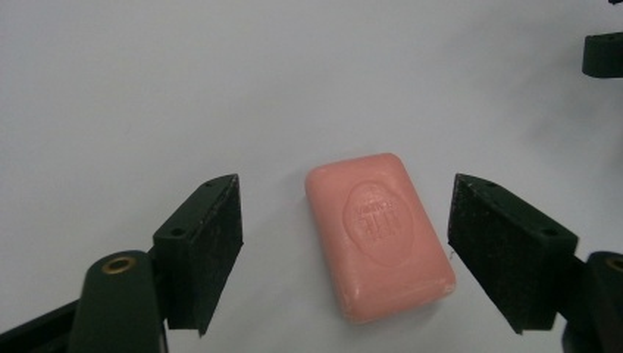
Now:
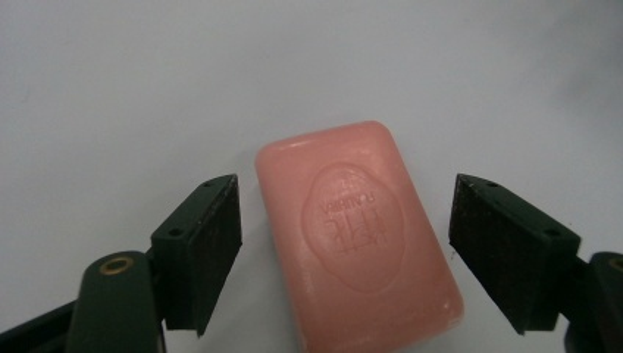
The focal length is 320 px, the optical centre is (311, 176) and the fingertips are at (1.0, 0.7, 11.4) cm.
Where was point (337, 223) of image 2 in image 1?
[367, 220]
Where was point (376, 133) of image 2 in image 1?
[392, 161]
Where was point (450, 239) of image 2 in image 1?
[449, 238]
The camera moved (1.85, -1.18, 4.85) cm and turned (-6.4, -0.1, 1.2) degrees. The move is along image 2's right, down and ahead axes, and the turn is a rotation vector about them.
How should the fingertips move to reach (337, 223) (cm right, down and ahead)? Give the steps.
In image 1: (367, 220)
Lens distortion: small
With the camera's turn undone = (367, 220) rotated by (6.4, 0.1, -1.2) degrees = (368, 183)
Shift in y = 183 - 223 = -40 px
Pixels from centre = 183 - 176 = 7 px
Depth = (focal length * move down - pixels from centre * move ahead) / shift = (320 * (-1.18) - 7 * 4.85) / (-40) = (-377.6 - 33.95) / (-40) = -411.55 / (-40) = 10.3 cm
Right of the camera = (x - centre x) * depth / focal length = (337 - 311) * 10.3 / 320 = 0.8 cm
Down from the camera = (y - centre y) * depth / focal length = (223 - 176) * 10.3 / 320 = 1.5 cm
From the fingertips = (right, down, depth) - fingertips = (0.8, 1.5, 10.3) - (1.0, 0.7, 11.4) = (-0.2, 0.8, -1.1) cm
Between the fingers? yes
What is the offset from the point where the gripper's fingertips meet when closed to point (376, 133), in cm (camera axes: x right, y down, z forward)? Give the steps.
In image 1: (392, 161)
Lens distortion: small
With the camera's turn undone = (392, 161) rotated by (6.4, 0.1, -1.2) degrees = (393, 123)
Shift in x = 393 - 376 = 17 px
Pixels from centre = 393 - 311 = 82 px
Depth = (focal length * move right - pixels from centre * move ahead) / shift = (320 * 1.85 - 82 * 4.85) / 17 = (592 - 397.7) / 17 = 194.3 / 17 = 11.4 cm
Right of the camera = (x - centre x) * depth / focal length = (376 - 311) * 11.4 / 320 = 2.3 cm
Down from the camera = (y - centre y) * depth / focal length = (133 - 176) * 11.4 / 320 = -1.5 cm
From the fingertips = (right, down, depth) - fingertips = (2.3, -1.5, 11.4) - (1.0, 0.7, 11.4) = (1.3, -2.2, 0.0) cm
Between the fingers? no
